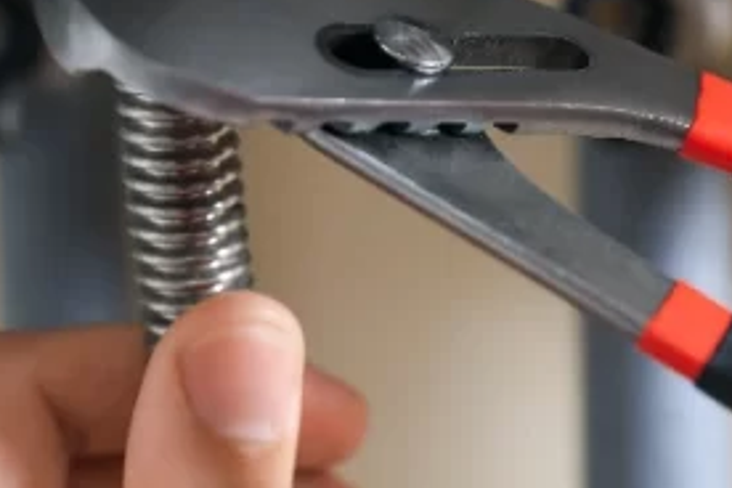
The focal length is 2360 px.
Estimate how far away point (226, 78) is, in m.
0.31
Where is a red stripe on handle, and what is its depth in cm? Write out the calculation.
Position in the image: (722, 125)
Edge pixels: (714, 168), (728, 80)
Size in the image = √((728 − 714)² + (168 − 80)²) = 89 px
True size ≈ 1.2 cm
Distance from the camera = focal length × true size ÷ size in the image = 2360 × 1.2 ÷ 89 = 31.8 cm
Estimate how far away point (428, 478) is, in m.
0.53
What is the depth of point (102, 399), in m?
0.41
